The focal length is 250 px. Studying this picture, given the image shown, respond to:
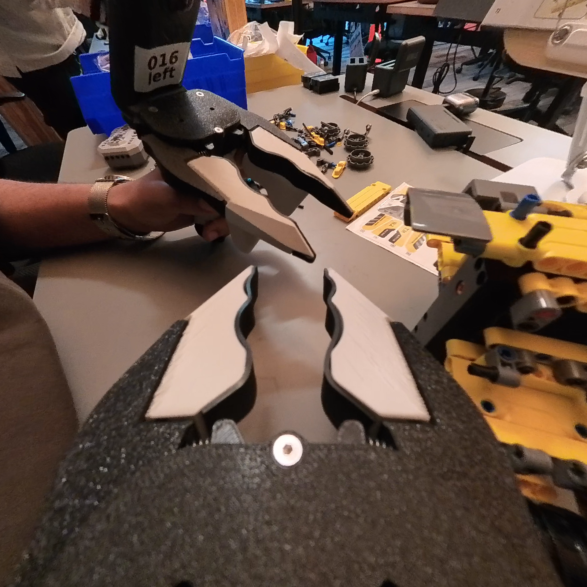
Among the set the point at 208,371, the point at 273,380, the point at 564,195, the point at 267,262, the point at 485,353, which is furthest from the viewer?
the point at 564,195

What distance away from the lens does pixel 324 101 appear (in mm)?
561

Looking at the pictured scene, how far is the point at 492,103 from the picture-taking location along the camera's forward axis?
7.755ft

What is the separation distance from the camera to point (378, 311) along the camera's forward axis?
100 millimetres

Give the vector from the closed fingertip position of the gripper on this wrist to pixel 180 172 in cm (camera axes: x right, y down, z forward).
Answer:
(-7.2, -6.3, 0.4)

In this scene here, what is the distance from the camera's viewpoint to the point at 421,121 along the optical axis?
41.3 cm

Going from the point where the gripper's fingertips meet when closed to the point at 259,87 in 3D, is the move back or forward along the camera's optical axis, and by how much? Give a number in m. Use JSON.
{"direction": "forward", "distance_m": 0.521}

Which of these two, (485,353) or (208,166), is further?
(208,166)

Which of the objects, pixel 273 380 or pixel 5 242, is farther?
pixel 5 242

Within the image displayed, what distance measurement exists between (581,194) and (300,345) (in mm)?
367

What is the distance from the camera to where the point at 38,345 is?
0.621 feet

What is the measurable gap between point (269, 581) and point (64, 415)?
0.21 metres

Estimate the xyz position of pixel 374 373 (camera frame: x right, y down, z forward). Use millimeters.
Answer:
(24, 24, 73)

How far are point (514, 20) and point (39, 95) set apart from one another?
1251mm

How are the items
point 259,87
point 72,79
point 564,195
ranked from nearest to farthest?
point 564,195 < point 72,79 < point 259,87

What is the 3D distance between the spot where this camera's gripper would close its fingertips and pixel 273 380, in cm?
8.6

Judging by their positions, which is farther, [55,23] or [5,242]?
[55,23]

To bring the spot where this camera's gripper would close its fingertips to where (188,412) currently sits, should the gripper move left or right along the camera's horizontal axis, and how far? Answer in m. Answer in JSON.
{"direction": "left", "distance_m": 0.027}

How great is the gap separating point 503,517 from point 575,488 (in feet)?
0.23

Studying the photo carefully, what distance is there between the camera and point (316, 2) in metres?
2.20

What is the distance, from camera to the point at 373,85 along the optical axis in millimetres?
555

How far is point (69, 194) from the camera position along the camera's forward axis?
0.24 meters

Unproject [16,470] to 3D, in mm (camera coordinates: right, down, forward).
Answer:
(-157, 101, 140)

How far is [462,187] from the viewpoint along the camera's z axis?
32.3cm

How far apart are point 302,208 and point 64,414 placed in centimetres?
29.3

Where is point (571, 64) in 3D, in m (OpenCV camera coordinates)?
(0.231, -0.190, 0.204)

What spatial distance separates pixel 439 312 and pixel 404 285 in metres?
0.10
